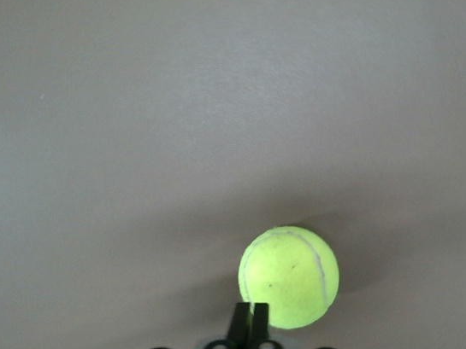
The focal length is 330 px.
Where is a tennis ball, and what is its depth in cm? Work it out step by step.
Pixel: (288, 271)
Edge pixels: (252, 242), (326, 309)
Span in pixels = sqrt((326 - 252)^2 + (309 - 242)^2) = 100 px
Actual span ≈ 6.0 cm
Distance from the camera = focal length * actual span / span in pixels = 330 * 6.0 / 100 = 19.8 cm
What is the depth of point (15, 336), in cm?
26.3
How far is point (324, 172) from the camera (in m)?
0.245
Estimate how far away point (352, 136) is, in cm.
24.1
